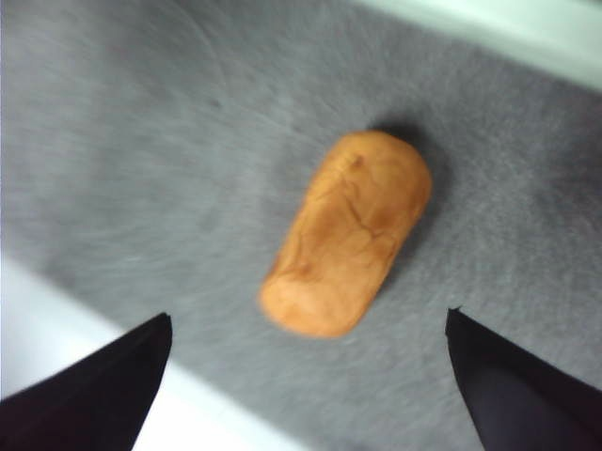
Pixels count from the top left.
Prompt: What's the spacing between the jaw tips and the potato seen at (x=347, y=235) in centimeters? Answer in JSON.
Response: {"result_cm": 4.8}

